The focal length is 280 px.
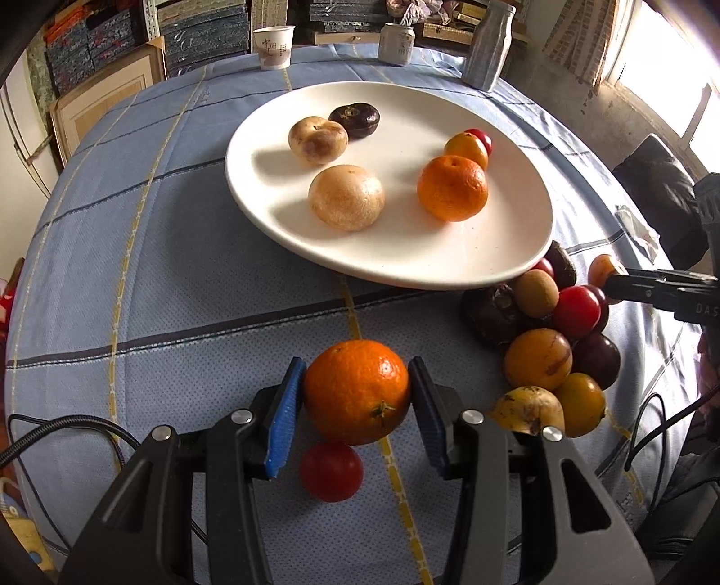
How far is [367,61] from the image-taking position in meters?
0.395

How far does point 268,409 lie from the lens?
8.1cm

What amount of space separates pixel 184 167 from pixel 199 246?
0.368ft

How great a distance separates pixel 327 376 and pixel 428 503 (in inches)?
3.37

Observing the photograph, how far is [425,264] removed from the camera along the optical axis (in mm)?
160

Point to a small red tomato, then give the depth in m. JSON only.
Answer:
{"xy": [331, 470], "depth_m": 0.092}

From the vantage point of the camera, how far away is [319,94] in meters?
0.222

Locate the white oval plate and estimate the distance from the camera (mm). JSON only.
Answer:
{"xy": [405, 243], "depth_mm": 168}

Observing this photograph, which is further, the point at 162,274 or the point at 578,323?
the point at 162,274

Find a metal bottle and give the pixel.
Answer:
[488, 45]

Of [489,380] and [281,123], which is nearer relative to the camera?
[489,380]

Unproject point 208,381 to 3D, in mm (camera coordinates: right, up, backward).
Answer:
(-79, -45, -128)

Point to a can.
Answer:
(396,43)

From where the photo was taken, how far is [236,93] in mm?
291

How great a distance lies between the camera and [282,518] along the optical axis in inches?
3.87

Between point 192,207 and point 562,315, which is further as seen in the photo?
point 192,207

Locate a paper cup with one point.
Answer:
[273, 47]

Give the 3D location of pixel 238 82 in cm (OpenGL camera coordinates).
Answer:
(-18.9, 34.6, -31.7)

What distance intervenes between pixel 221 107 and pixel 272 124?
15.7cm

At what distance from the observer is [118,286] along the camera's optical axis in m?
0.145

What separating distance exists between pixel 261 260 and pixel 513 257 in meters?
0.160

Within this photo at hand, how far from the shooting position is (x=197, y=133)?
0.234m
